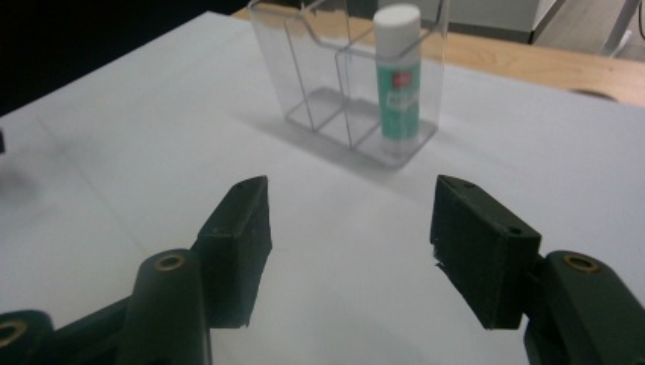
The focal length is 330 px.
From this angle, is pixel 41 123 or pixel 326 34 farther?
pixel 41 123

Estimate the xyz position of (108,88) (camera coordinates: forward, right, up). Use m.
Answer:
(0.424, -0.275, 0.120)

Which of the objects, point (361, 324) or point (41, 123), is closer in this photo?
point (361, 324)

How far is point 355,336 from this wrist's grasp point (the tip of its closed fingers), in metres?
0.091

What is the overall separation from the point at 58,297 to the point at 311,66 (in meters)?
0.230

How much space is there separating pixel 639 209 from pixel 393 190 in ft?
0.449

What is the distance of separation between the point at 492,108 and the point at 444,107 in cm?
3.6

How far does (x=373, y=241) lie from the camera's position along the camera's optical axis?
0.203 metres

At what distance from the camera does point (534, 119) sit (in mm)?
247

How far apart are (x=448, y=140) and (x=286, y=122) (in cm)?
14.0

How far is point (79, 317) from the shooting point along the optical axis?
205 millimetres

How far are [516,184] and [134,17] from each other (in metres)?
0.947

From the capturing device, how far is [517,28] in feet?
4.463

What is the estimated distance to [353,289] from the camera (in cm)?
18.5

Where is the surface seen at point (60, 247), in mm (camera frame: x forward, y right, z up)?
(252, -201, -50)

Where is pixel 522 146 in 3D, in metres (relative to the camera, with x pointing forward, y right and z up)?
(0.232, 0.141, 0.025)

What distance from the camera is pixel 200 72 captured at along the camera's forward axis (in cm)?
40.7

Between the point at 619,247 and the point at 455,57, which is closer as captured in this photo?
the point at 619,247

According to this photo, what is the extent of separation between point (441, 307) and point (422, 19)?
17.1cm

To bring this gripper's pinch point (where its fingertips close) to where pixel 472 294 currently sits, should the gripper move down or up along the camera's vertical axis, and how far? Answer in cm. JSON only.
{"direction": "down", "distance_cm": 2.1}

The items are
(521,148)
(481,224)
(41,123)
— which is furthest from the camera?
(41,123)

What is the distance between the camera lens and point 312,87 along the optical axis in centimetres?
24.3

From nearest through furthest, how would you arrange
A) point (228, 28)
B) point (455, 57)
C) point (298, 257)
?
point (298, 257) → point (455, 57) → point (228, 28)

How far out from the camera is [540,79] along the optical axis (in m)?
0.308

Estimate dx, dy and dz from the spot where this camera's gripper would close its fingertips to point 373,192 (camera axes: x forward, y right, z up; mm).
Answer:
(117, 27, -1)

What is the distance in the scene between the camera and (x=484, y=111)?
264mm

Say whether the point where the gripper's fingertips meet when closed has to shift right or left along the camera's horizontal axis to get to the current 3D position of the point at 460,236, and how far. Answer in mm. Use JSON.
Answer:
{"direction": "right", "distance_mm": 27}
